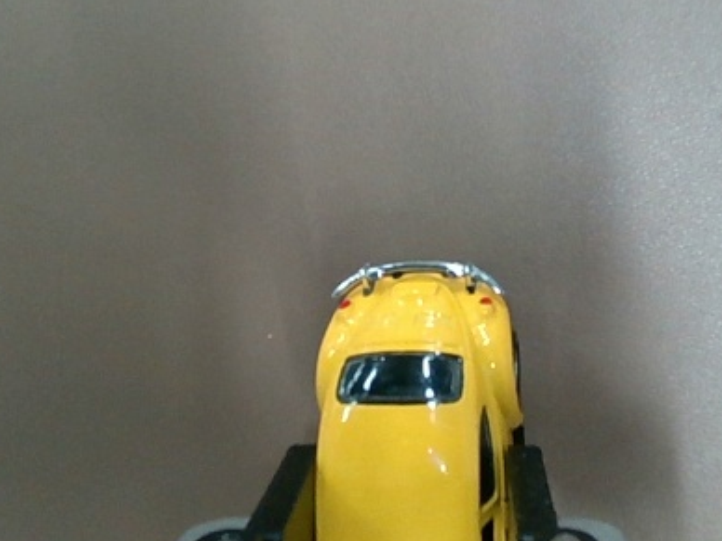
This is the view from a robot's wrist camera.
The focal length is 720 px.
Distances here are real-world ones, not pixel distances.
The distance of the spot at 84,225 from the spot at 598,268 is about 135 mm.
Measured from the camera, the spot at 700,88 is 157 mm away.
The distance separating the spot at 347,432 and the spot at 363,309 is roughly 24 mm.
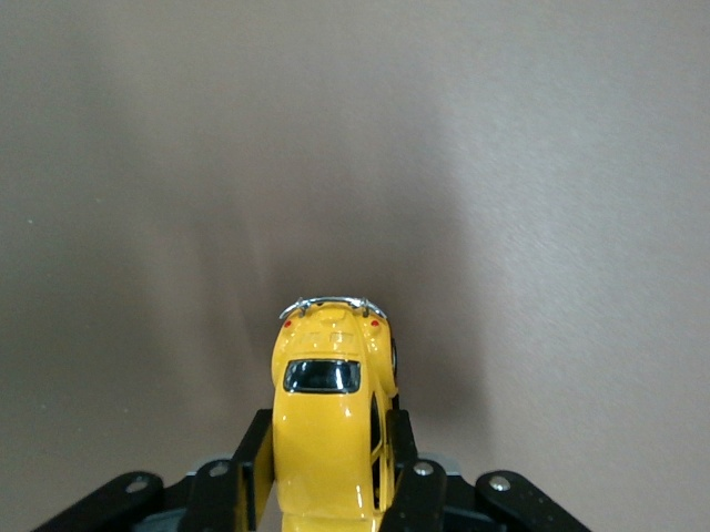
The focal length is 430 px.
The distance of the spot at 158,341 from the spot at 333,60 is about 140 mm.
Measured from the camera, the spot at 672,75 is 148 mm away.
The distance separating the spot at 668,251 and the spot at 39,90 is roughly 263 mm.
